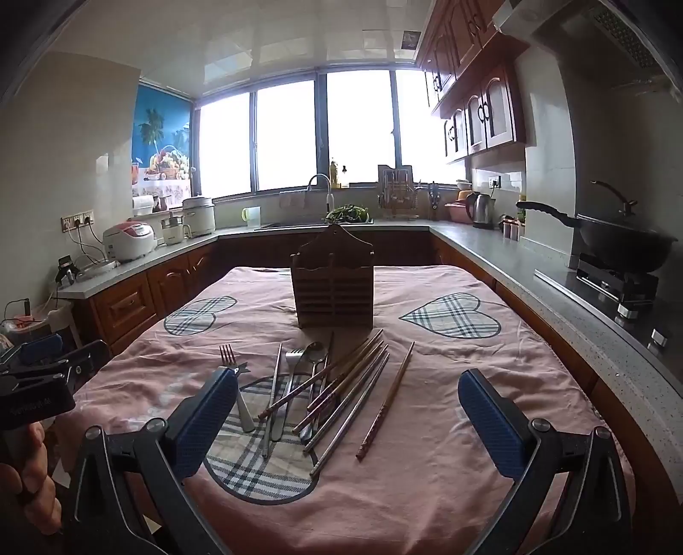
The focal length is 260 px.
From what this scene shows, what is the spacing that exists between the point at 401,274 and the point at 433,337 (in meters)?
0.363

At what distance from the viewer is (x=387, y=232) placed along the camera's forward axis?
5.059 feet

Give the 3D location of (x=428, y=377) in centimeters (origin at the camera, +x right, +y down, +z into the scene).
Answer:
(10.8, 11.2, 32.5)

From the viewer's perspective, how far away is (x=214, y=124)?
2020mm

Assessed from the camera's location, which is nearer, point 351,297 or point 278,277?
point 351,297

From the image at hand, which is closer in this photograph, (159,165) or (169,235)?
(169,235)

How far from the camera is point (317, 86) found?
183.9cm

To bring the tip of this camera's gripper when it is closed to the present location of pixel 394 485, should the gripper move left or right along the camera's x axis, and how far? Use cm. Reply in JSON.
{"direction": "right", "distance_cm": 4.1}

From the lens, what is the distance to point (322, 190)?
1.986 m

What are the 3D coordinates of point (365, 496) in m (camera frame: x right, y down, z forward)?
(0.016, 0.178, 0.179)

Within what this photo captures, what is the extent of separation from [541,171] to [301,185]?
6.334 feet

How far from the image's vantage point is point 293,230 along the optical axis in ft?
5.211

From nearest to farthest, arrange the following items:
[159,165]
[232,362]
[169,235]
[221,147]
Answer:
[232,362] < [169,235] < [159,165] < [221,147]

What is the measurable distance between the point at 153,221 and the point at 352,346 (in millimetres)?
1857

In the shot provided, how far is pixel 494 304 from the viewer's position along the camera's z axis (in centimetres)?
52.0

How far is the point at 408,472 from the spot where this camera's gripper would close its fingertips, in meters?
0.159

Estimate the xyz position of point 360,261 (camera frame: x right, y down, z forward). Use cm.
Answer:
(2.5, -5.8, 49.0)

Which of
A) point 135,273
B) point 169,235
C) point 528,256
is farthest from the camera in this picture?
point 169,235

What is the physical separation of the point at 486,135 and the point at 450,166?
1.020 meters

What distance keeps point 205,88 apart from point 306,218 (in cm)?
181.4

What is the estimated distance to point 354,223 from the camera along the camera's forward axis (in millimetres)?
1626

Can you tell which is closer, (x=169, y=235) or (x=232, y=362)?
(x=232, y=362)

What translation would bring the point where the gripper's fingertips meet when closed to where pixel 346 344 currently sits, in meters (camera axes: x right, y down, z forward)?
(-0.002, 0.048, 0.298)

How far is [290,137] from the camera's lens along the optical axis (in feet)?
6.776

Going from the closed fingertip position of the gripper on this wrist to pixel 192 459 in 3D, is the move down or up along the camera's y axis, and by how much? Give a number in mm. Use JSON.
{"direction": "down", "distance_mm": 17}

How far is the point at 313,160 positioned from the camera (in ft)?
6.978

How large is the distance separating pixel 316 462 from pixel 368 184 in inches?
85.13
